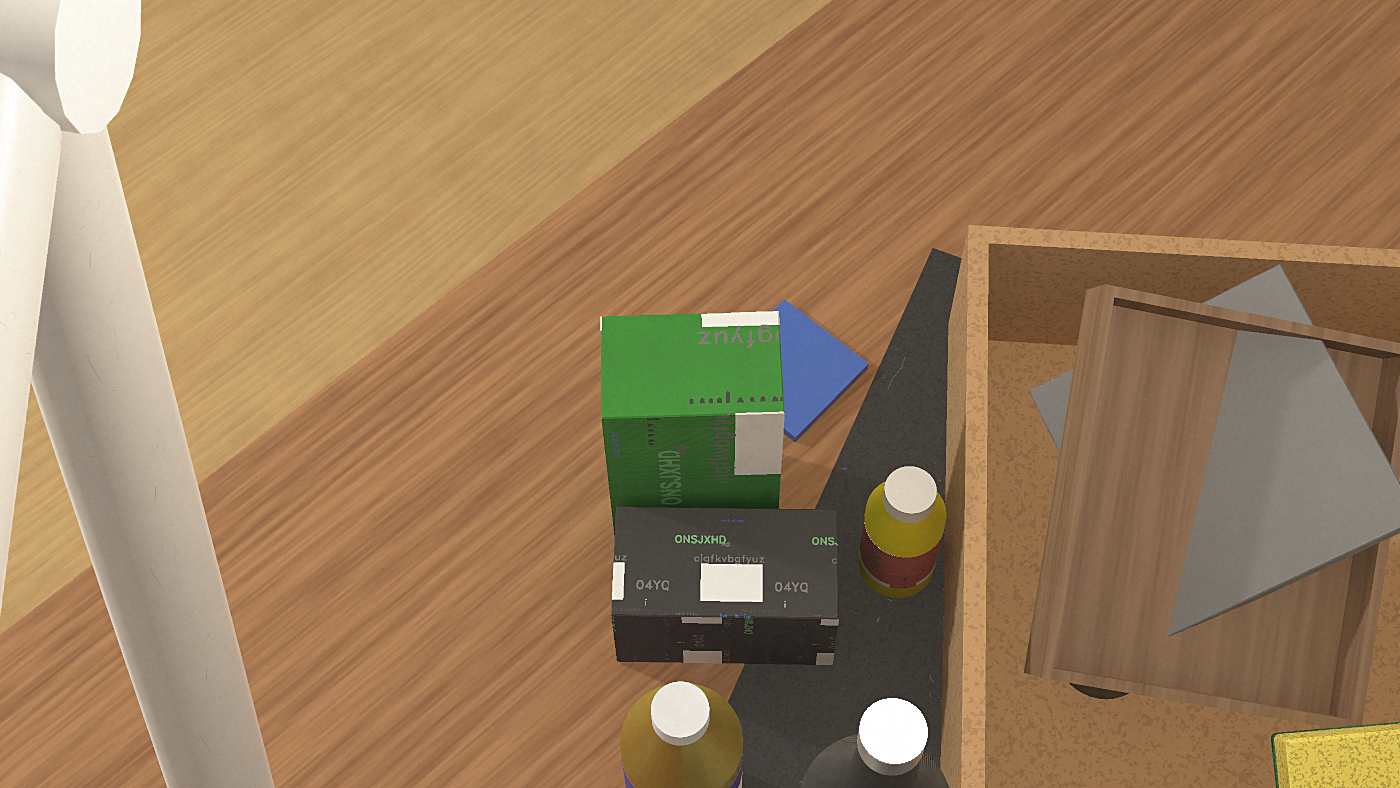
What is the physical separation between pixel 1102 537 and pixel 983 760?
0.481 feet

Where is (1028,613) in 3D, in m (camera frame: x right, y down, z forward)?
(0.201, 0.134, 1.229)

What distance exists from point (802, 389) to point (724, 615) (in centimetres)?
20.3

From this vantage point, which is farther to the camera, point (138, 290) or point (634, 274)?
point (634, 274)

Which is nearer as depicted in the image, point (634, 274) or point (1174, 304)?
point (1174, 304)

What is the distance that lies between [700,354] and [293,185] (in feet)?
4.412

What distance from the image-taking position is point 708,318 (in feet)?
3.703

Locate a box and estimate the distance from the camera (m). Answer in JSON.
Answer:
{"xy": [692, 409], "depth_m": 1.101}

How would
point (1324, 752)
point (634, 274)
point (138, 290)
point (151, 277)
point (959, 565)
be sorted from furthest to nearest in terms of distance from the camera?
point (151, 277)
point (634, 274)
point (959, 565)
point (1324, 752)
point (138, 290)

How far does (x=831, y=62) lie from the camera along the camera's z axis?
1433 mm

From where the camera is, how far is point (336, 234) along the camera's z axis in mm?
2323

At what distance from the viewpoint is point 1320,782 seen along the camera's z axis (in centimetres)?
107.2

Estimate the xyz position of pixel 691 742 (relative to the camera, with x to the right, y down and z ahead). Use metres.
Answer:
(-0.004, 0.179, 1.034)

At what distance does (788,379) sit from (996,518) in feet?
0.529

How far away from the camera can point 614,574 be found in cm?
116.5

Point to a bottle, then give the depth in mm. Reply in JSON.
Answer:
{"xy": [682, 740], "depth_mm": 1028}

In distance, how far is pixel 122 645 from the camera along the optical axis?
865 millimetres

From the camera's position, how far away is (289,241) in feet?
7.608

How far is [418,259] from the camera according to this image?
2.306 metres
